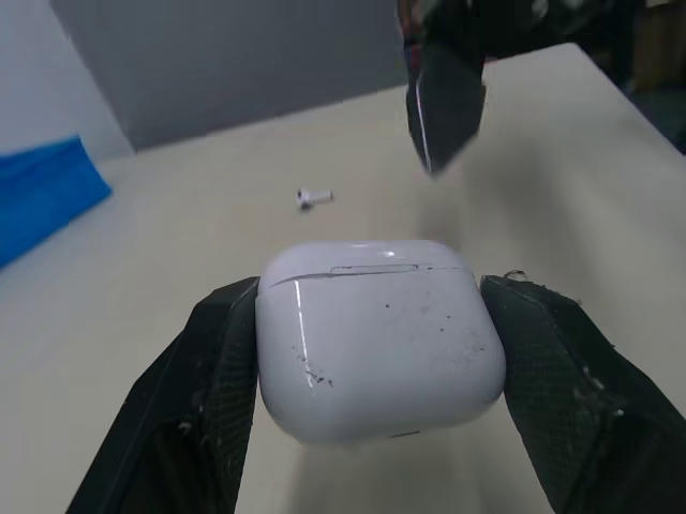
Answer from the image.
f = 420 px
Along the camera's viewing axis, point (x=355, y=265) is 90 mm out.
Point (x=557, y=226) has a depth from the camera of 222 mm.
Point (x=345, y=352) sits 75 mm from the camera.
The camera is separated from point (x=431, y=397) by 75 mm.
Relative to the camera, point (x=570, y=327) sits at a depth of 70 mm.
